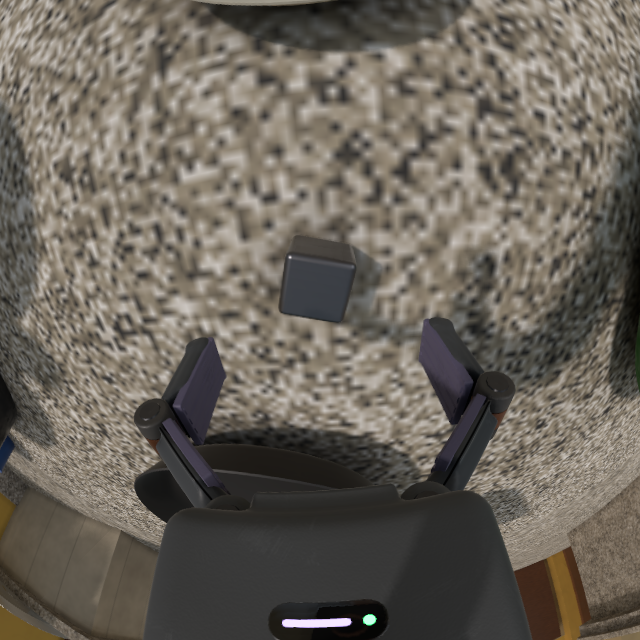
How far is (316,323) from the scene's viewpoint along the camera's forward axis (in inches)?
10.88

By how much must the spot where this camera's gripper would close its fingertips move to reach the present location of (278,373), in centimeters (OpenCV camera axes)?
(-4.5, 4.4, 17.6)

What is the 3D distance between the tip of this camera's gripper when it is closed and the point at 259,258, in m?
0.136

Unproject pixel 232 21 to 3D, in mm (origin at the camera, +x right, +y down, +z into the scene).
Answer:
(-67, -229, 133)

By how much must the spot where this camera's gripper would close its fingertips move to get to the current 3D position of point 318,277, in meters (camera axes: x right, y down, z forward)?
(-0.001, -0.042, 0.062)

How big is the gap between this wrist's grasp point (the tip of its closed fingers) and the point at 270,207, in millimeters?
138

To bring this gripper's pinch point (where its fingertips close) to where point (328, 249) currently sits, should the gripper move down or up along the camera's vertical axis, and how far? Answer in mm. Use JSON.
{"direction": "up", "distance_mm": 64}

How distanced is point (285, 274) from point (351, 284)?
0.150 feet

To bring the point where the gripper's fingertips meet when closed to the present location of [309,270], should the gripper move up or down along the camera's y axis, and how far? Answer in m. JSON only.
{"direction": "up", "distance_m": 0.047}

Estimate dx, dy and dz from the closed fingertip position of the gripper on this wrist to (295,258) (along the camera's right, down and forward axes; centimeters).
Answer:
(-1.6, -5.4, 5.5)

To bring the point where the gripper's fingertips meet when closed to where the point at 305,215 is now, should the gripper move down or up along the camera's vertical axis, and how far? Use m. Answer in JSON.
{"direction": "up", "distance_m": 0.096}

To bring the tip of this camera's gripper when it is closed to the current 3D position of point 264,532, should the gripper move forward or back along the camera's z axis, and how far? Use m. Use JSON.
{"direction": "back", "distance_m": 0.092}

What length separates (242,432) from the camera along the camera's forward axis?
37.3 cm

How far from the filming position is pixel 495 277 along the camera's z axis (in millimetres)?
245

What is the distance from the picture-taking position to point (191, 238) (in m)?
0.233

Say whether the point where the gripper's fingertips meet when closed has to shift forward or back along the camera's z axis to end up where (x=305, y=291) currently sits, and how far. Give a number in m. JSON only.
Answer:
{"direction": "forward", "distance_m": 0.067}

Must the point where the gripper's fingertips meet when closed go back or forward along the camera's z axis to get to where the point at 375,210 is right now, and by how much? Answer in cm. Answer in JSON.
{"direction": "forward", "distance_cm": 8.3}

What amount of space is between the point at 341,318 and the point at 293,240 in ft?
0.225

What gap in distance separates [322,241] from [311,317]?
0.060m

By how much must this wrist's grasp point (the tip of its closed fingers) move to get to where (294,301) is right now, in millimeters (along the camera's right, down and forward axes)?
(-18, -26, 72)
